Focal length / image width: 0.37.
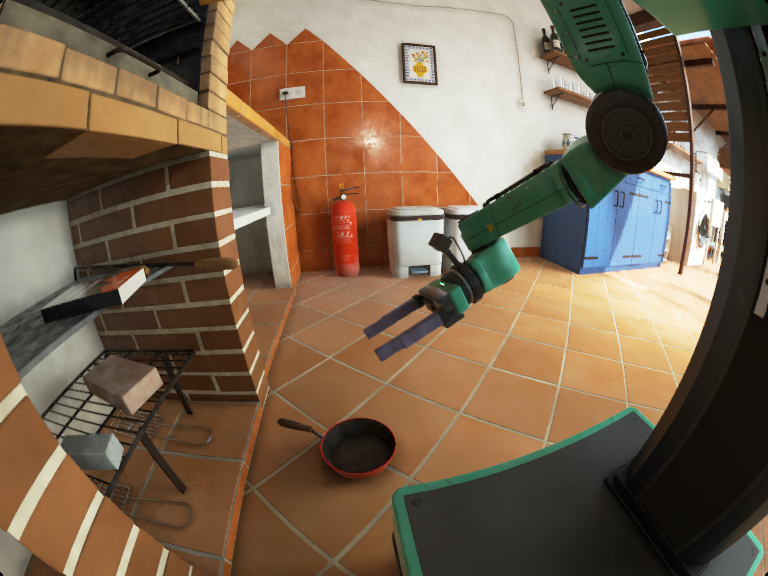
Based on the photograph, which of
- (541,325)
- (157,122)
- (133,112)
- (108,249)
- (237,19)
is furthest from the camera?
(237,19)

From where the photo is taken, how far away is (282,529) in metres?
0.393

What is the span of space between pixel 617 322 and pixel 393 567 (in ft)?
4.492

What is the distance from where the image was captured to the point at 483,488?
273 millimetres

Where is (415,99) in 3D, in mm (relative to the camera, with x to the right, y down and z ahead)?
(213, -1277, 1654)

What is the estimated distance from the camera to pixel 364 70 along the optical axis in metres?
1.536

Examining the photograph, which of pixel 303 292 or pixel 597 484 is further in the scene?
pixel 303 292

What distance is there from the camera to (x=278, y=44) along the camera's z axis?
4.476ft

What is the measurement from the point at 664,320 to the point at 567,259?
0.927m

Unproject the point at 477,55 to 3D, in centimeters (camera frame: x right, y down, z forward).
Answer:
(69.3, -172.4, 156.4)

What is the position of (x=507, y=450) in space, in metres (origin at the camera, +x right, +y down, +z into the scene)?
(0.292, 0.385, 0.563)

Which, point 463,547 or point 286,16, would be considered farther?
point 286,16

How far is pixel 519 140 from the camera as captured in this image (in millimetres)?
1837

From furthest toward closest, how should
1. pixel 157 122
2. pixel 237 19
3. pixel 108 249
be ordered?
pixel 237 19
pixel 108 249
pixel 157 122

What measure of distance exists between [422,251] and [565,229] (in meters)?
1.147

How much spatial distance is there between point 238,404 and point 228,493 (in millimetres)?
295

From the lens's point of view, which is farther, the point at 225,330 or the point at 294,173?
the point at 294,173

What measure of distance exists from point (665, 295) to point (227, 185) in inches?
95.44

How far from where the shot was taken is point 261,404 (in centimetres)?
71.6

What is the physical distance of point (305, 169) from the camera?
5.646 feet

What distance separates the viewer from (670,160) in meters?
2.064

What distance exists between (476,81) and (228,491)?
8.143 feet

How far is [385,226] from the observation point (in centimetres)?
193.3
